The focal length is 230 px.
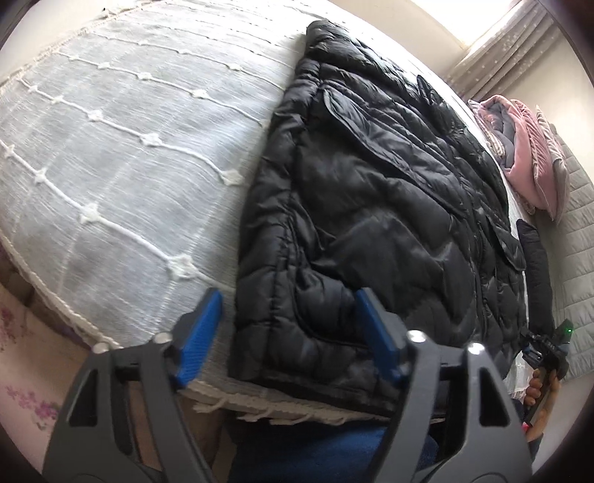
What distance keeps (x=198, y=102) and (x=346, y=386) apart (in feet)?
0.792

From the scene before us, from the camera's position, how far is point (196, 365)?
70 mm

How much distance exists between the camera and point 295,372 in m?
0.099

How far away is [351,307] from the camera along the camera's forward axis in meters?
0.114

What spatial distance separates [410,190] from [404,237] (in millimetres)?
41

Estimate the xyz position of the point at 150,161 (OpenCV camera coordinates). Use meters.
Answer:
(-0.098, -0.054, 0.134)

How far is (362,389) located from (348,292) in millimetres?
58

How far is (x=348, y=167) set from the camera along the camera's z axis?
0.157 meters

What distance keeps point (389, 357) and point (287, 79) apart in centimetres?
28.6

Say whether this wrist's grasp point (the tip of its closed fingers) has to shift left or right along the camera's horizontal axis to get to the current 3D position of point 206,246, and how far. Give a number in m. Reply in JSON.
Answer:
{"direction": "left", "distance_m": 0.049}

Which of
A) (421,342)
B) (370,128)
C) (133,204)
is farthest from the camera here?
(370,128)

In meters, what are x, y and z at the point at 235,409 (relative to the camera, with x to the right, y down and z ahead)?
(-0.030, 0.099, 0.100)

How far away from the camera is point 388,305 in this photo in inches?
5.08

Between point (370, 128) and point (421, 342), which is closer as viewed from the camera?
point (421, 342)

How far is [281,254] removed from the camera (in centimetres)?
11.7

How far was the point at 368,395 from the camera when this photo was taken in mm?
102

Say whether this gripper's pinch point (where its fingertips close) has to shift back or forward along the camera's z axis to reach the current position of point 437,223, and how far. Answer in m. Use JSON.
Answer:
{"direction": "forward", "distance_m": 0.028}

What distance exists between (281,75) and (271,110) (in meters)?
0.082

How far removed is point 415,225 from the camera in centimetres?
15.4

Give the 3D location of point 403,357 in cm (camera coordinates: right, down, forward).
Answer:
(4.0, 4.2, 6.4)

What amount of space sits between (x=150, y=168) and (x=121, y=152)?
0.031 meters

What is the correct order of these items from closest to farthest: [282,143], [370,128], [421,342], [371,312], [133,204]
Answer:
1. [421,342]
2. [371,312]
3. [133,204]
4. [282,143]
5. [370,128]

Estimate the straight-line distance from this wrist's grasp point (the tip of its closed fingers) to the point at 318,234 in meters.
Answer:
0.041

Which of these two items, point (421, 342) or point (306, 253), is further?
point (306, 253)

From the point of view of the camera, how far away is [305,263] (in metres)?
0.127

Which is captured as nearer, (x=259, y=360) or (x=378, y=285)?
(x=259, y=360)

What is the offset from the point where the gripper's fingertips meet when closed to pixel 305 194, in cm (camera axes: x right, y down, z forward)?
(1.1, -6.2, 1.3)
